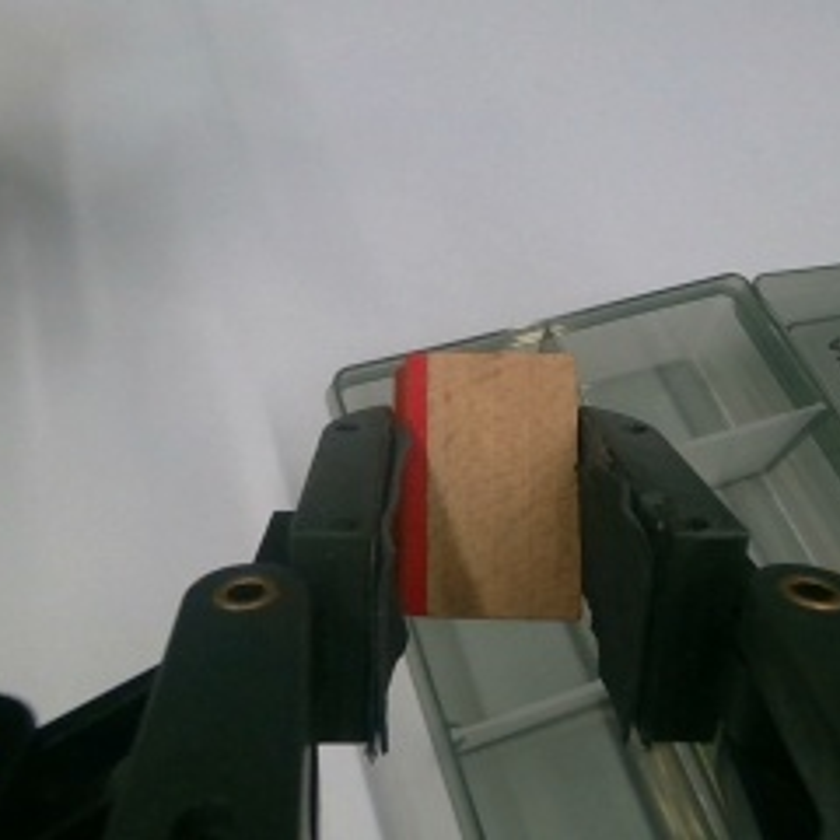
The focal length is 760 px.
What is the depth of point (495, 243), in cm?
28.5
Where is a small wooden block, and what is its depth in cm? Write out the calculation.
Pixel: (491, 484)
Edges: (488, 351), (488, 617)
Apparent size = 617 − 351 = 266 px
Physical size ≈ 3.1 cm
Depth = focal length × physical size ÷ apparent size = 760 × 3.1 ÷ 266 = 8.9 cm
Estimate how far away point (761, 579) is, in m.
0.070
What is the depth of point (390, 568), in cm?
7.9
